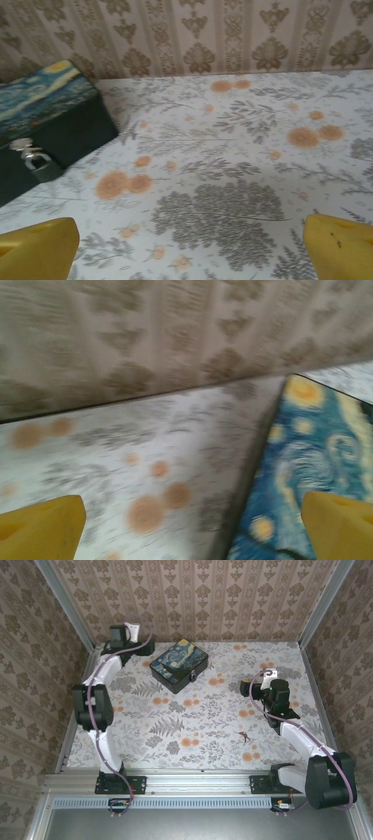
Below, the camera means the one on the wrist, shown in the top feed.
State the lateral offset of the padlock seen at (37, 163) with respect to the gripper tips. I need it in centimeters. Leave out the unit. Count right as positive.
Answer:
-21.1
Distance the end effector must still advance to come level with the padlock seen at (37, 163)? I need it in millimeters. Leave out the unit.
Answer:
205
